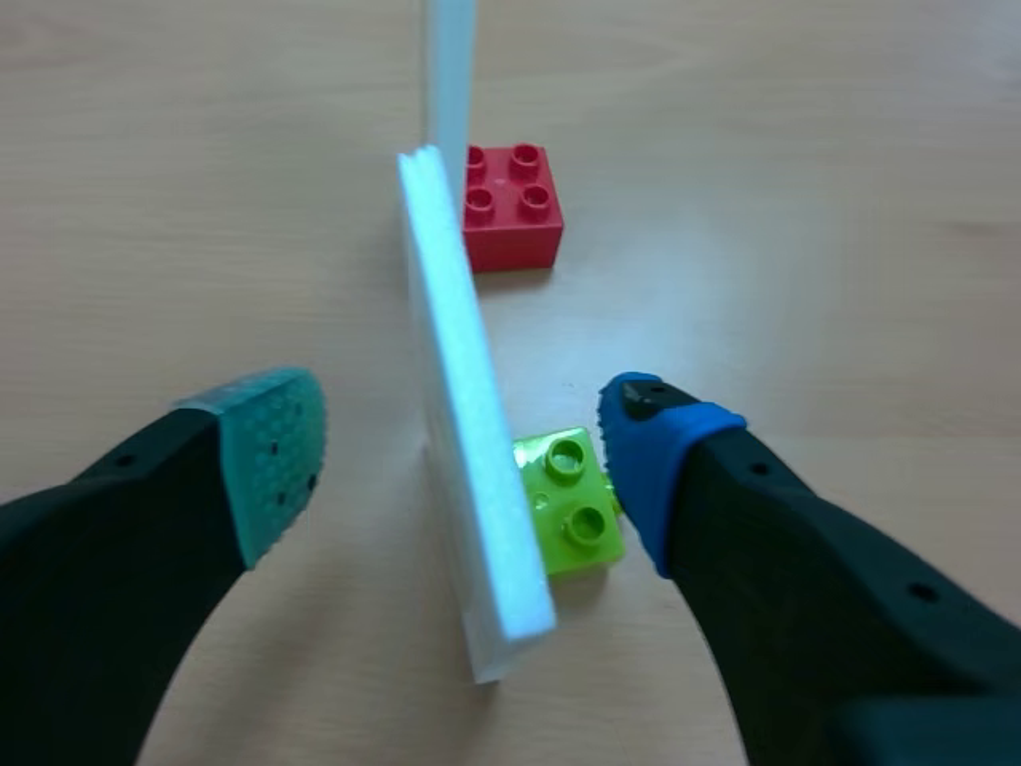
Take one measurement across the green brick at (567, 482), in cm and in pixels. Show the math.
True size ≈ 3.4 cm
Opposite edges: (554, 432), (590, 566)
Size in the image = √((590 - 554)² + (566 - 432)²) = 139 px
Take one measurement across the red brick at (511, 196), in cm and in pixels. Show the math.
True size ≈ 3.6 cm
Opposite edges: (509, 148), (516, 270)
Size in the image = √((516 - 509)² + (270 - 148)²) = 122 px
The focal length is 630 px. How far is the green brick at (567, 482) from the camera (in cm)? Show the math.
Depth = focal length × true size / size in the image = 630 × 3.4 / 139 = 15.4 cm
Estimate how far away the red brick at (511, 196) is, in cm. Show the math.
Depth = focal length × true size / size in the image = 630 × 3.6 / 122 = 18.6 cm
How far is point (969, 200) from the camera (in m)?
0.23
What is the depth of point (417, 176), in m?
0.09
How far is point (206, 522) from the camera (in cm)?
10.3
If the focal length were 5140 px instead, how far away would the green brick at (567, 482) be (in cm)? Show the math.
Depth = focal length × true size / size in the image = 5140 × 3.4 / 139 = 125.7 cm
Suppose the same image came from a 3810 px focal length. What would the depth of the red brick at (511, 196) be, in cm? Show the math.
Depth = focal length × true size / size in the image = 3810 × 3.6 / 122 = 112.4 cm
